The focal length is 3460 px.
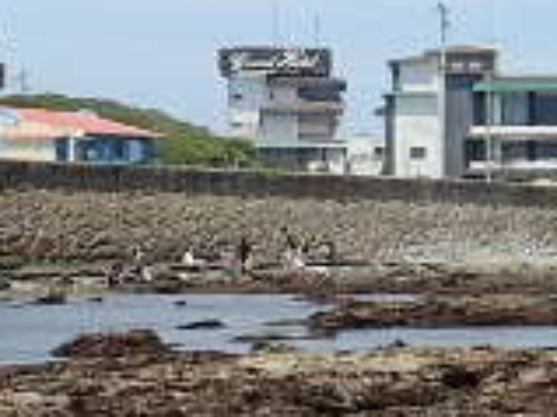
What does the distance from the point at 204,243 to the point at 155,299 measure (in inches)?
760

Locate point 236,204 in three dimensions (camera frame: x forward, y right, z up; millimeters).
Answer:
(74645, -901, 75)

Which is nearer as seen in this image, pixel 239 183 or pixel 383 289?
pixel 383 289

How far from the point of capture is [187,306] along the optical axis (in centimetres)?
4968

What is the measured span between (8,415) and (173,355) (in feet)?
33.0

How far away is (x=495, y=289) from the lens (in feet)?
189

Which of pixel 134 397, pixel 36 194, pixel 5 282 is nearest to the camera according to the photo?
pixel 134 397

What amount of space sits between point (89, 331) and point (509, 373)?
16752mm

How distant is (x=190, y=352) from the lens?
29.5m

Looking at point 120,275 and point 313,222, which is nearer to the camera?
point 120,275

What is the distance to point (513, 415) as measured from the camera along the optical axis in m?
18.8

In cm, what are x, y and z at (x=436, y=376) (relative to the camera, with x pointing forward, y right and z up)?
(2178, 99, -106)

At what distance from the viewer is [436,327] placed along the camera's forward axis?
1584 inches

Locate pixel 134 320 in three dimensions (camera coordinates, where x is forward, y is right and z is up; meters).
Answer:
(42.43, -1.76, -1.37)

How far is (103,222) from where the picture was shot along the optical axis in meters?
69.4

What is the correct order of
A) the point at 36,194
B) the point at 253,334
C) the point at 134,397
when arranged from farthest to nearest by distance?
the point at 36,194 > the point at 253,334 > the point at 134,397

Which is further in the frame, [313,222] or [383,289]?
[313,222]

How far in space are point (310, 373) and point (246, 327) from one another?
18.6 m

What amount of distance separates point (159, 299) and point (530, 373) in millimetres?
31614

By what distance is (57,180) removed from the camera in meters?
68.1

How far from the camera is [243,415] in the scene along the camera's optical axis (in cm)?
1860

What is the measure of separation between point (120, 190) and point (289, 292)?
13.4 metres

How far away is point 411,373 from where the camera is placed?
21.8m
